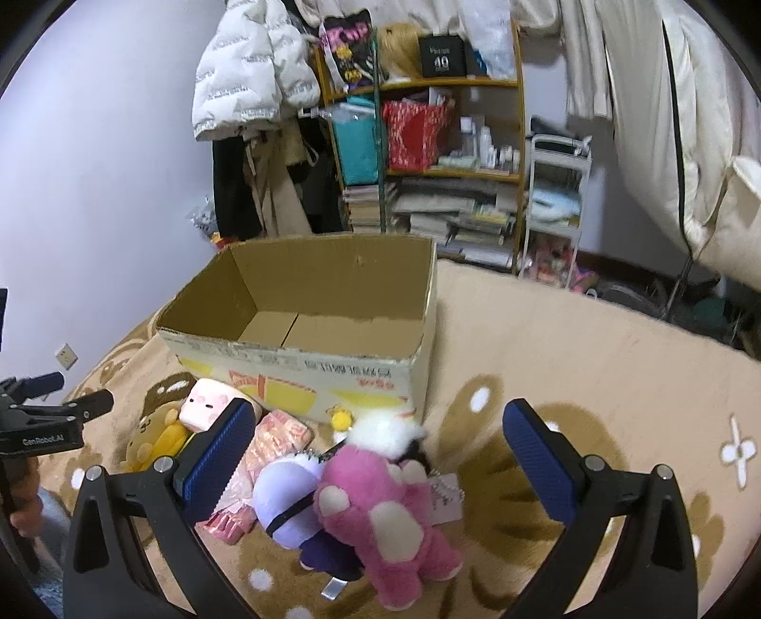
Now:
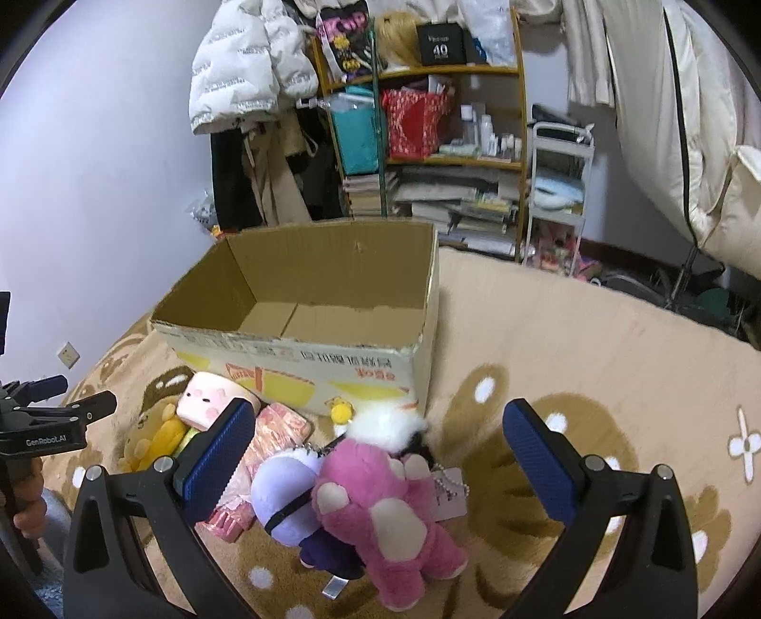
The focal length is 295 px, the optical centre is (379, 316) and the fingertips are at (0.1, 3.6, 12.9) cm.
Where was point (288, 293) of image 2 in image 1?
[289, 303]
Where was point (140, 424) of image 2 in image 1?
[142, 428]
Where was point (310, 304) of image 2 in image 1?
[311, 315]
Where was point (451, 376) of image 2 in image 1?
[447, 386]
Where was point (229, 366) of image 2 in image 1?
[233, 373]
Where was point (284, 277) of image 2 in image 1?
[285, 288]
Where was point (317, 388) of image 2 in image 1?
[319, 396]
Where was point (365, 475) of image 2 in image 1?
[365, 478]
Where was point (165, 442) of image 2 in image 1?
[167, 446]
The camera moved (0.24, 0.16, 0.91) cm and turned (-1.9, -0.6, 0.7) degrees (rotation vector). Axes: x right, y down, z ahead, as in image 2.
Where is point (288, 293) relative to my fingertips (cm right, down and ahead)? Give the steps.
Same point in image 1: (289, 303)
Lens distortion: small
With the camera's turn undone = (289, 303) rotated by (1.9, 0.6, -0.7) degrees = (292, 294)
Disparity in x = 292 − 288 = 4 px, too small to triangulate
Estimated depth ≈ 34.9 cm
Right of the camera ≈ -11.1 cm
Down from the camera ≈ -2.8 cm
Offset = (right, down, depth) − fingertips = (-11.1, -2.8, 34.9) − (0.1, 3.6, 12.9) = (-11.2, -6.4, 22.0) cm
Between the fingers? no
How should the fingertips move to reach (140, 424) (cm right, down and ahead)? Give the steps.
Same point in image 1: (142, 428)
Lens distortion: too large to triangulate
Estimated depth ≈ 19.9 cm
Right of the camera ≈ -23.0 cm
Down from the camera ≈ 10.4 cm
Offset = (right, down, depth) − fingertips = (-23.0, 10.4, 19.9) − (0.1, 3.6, 12.9) = (-23.1, 6.8, 7.0) cm
Between the fingers? no
